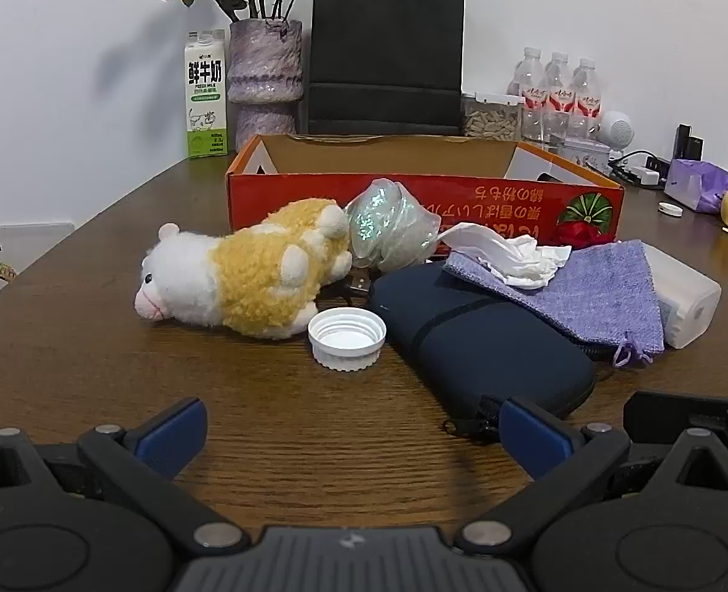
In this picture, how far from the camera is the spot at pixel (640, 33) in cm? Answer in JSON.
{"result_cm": 73.2}
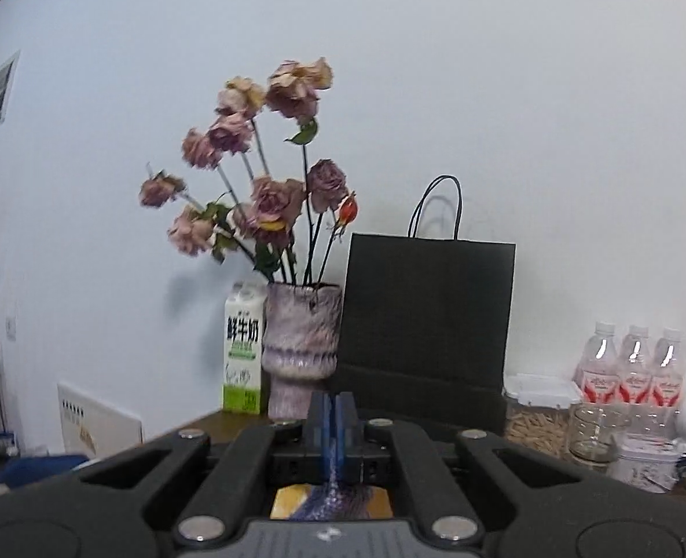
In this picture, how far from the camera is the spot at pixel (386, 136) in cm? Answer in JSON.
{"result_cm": 73.3}
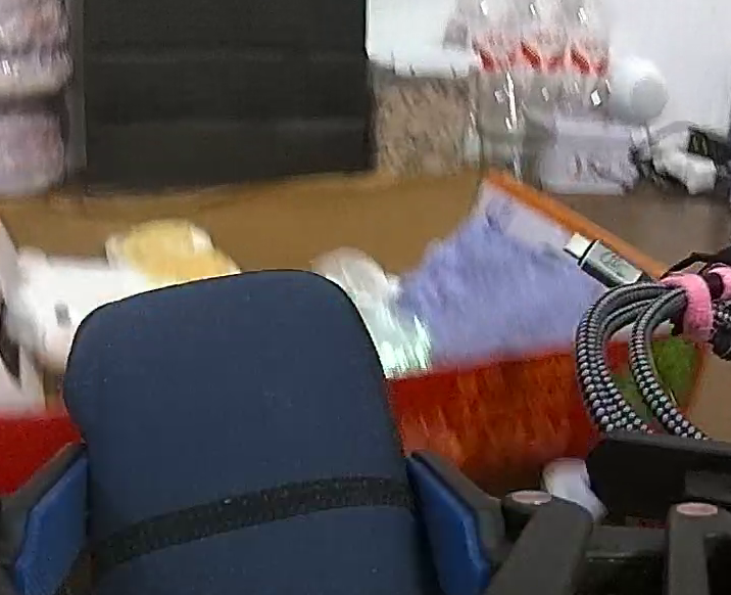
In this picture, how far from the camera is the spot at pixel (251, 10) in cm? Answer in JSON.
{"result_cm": 63.4}
